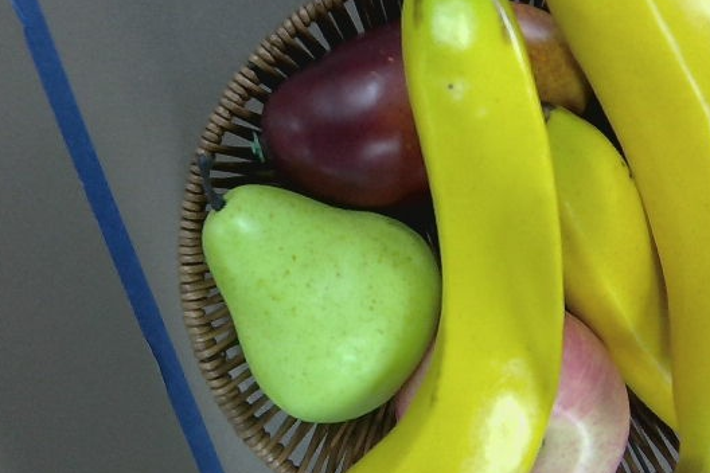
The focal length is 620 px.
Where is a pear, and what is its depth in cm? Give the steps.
Position in the image: (331, 290)
Edges: (284, 410), (337, 208)
Apparent size = sqrt((337 - 284)**2 + (410 - 208)**2) = 209 px
Actual size ~ 7.0 cm
Depth = focal length * actual size / apparent size = 620 * 7.0 / 209 = 20.8 cm
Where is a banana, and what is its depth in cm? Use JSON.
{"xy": [651, 35], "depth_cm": 17.1}
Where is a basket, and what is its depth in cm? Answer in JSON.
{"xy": [311, 453], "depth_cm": 24.4}
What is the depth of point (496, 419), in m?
0.167
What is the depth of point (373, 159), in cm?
20.1
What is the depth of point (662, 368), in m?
0.216
